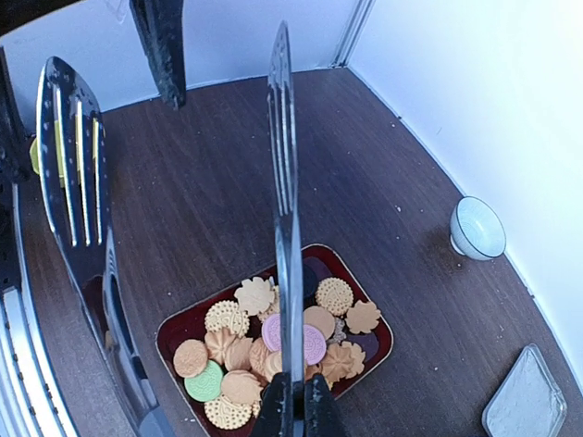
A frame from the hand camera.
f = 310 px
Q: Give me the range from the camera to the surface at <469, 275>.
A: 454 millimeters
Q: How far is the surface at <365, 268> from where the picture was taken?
A: 413 millimeters
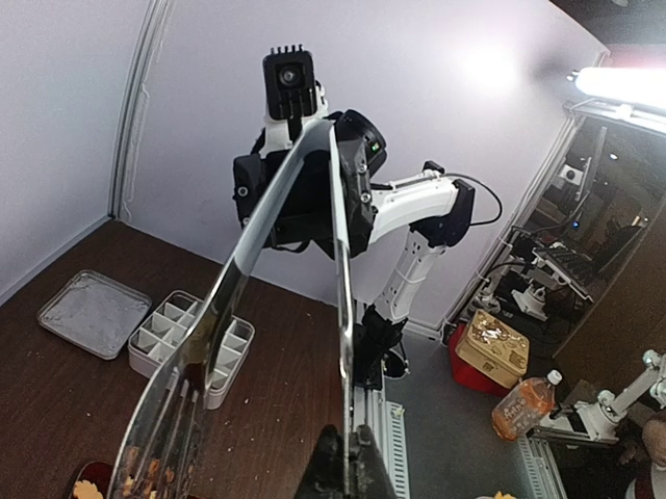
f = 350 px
Q: Give me the range from the camera to the surface at <118, 174>.
A: 800 millimeters
Q: How far is the surface at <274, 312> from where the picture was taken?
A: 795 millimeters
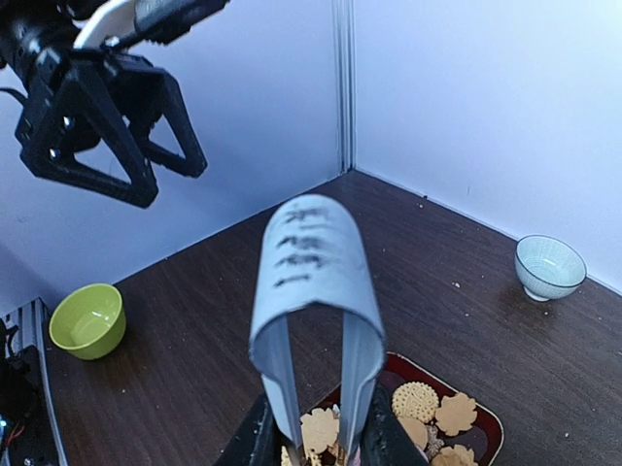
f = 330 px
Q: Give me the range from the camera to the surface at <333, 69>.
A: 654 millimeters
Q: How far is the surface at <120, 40> from where the picture was taken?
A: 144 millimeters
